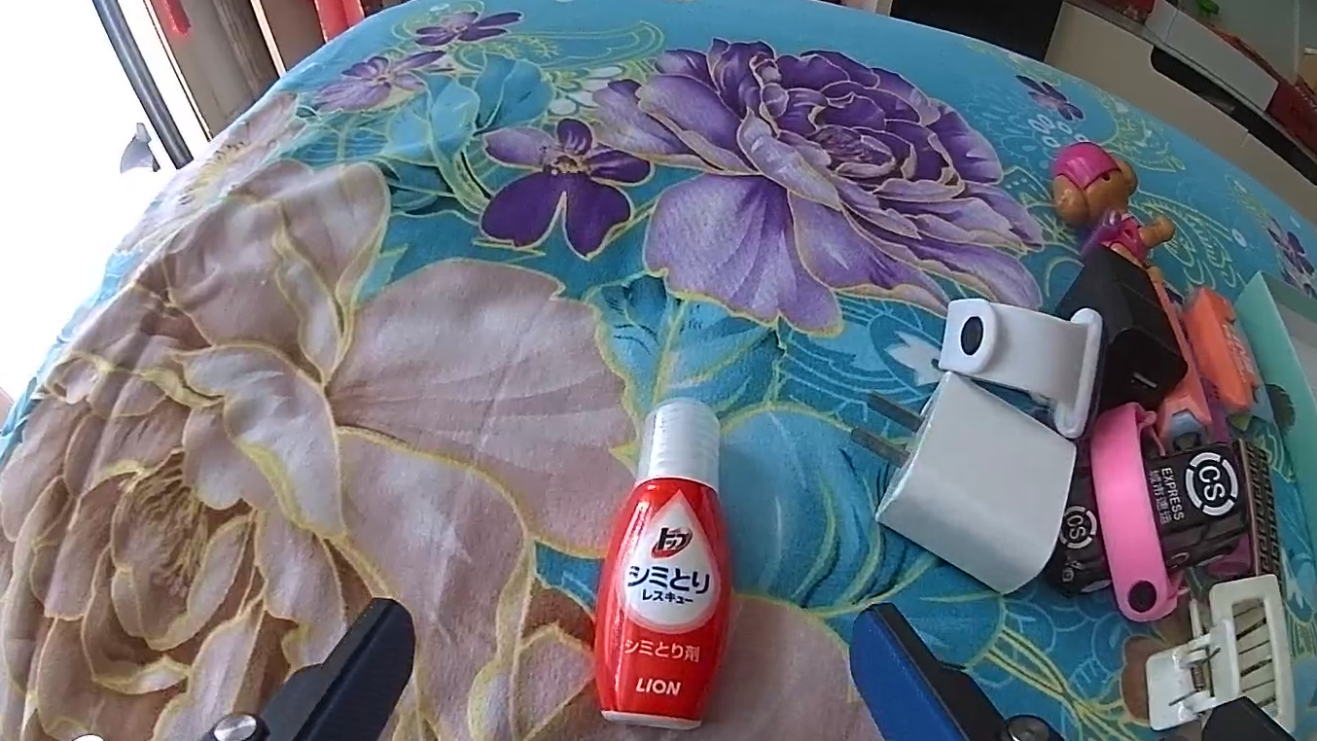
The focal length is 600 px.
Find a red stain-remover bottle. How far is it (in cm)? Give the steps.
Position in the image: (660, 579)
Edges: (605, 556), (730, 570)
Size in the image = √((730 − 605)² + (570 − 556)²) = 126 px
Physical size ≈ 2.7 cm
Distance = focal length × physical size ÷ size in the image = 600 × 2.7 ÷ 126 = 12.9 cm
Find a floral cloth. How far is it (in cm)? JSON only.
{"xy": [442, 374], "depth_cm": 16.4}
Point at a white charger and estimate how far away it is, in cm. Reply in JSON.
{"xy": [977, 496], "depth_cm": 11.9}
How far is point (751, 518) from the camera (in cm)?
14.2
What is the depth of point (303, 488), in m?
0.146
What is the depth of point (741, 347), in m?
0.168
